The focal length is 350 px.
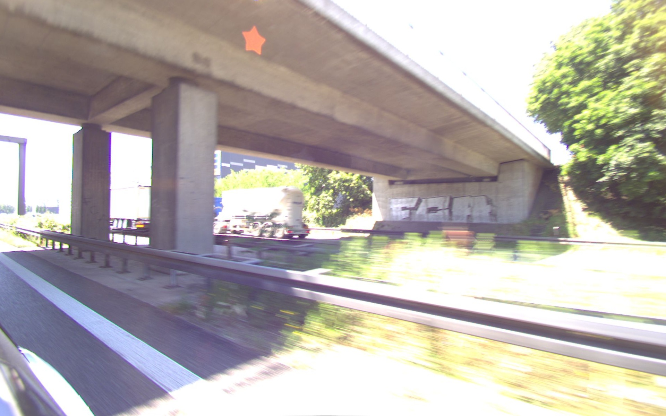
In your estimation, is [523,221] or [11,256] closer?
[11,256]

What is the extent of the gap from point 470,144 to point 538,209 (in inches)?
429

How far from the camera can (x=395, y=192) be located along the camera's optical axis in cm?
3269

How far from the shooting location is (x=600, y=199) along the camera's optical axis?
25.1 meters

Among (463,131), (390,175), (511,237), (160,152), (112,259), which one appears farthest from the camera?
(390,175)

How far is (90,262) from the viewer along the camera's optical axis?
1042cm

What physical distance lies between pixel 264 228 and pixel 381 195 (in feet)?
92.7

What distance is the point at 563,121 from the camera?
2677cm

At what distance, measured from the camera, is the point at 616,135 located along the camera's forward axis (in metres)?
22.0

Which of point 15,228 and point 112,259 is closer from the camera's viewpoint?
point 112,259

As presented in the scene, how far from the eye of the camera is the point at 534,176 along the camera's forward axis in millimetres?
27980

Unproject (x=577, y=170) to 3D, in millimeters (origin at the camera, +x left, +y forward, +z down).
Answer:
(-17761, 24620, -2529)

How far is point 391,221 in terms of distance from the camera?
32.9m

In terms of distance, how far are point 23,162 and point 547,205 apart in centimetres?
3992

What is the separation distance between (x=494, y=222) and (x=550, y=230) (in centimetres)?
470

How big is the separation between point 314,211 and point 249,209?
57.5ft

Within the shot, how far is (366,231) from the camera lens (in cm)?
2668

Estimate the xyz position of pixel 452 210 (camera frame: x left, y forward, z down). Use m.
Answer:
(-10.47, 28.97, 0.27)

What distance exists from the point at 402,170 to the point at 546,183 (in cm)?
1178

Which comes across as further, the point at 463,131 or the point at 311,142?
the point at 311,142

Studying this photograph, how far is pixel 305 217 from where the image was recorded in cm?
2337

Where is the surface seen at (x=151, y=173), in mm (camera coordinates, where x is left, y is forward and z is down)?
(4562, 8956, -839)

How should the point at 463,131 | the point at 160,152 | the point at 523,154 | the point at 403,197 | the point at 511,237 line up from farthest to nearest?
the point at 403,197 → the point at 523,154 → the point at 511,237 → the point at 463,131 → the point at 160,152
